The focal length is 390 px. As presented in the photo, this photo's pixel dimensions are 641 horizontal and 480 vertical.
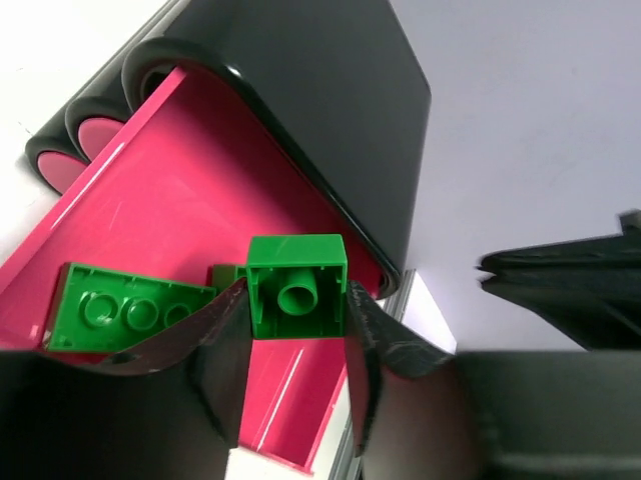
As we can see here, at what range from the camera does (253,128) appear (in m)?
0.182

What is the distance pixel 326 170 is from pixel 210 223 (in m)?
0.063

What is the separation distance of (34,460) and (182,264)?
14.9 cm

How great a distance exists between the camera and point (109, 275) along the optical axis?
0.148 metres

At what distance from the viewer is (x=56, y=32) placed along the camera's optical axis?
0.901 ft

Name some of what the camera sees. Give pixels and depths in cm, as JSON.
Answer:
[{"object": "open pink drawer", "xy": [170, 190], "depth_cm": 18.1}, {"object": "dark green oblong brick", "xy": [125, 310], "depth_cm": 15.2}, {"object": "dark green square brick", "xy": [297, 283], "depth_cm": 12.9}]

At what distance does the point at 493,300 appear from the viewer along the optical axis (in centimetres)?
68.2

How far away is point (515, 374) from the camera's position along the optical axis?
0.107 ft

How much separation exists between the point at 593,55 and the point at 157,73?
0.434 m

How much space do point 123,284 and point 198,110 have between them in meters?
0.084

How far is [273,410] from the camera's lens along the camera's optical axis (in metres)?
0.222

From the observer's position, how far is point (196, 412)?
0.075 m

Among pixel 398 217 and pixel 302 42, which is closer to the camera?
pixel 302 42

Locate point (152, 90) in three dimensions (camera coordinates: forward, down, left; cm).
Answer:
(16.7, -6.6, 6.9)

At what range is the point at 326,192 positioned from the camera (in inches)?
7.51

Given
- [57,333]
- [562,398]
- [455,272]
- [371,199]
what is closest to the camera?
[562,398]

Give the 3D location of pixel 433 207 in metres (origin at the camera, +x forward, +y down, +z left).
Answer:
(0.588, -0.054, -0.180)

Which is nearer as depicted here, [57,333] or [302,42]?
[57,333]
